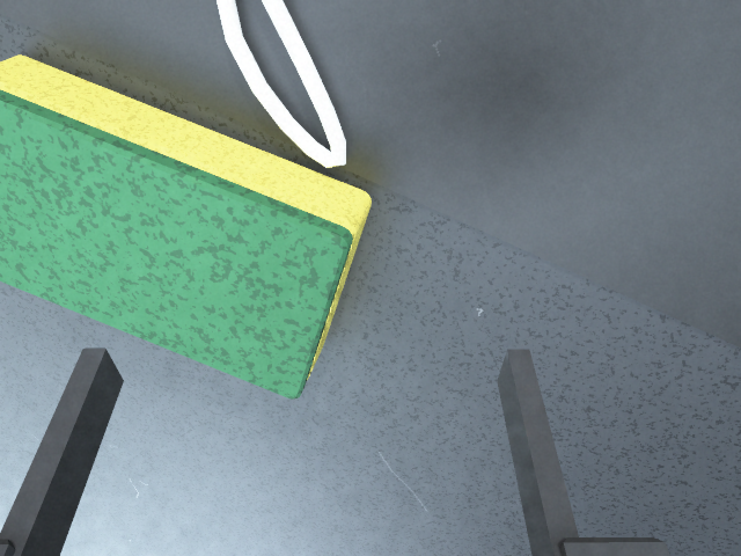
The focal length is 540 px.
To line the gripper up with pixel <513, 153>, it needs to move 4.7 centimetres to the right.
Depth-wise, along the approach, the sponge at <170, 227> lies in front of the fingers by 4.8 centimetres.
The fingertips would draw level with pixel <296, 485> after a forward move of 5.0 centimetres.
To be in line with the sponge at <170, 227>, the fingertips should slide 4.0 centimetres to the left.
Measured at the fingertips, my distance to pixel <537, 102> is 7.7 centimetres.
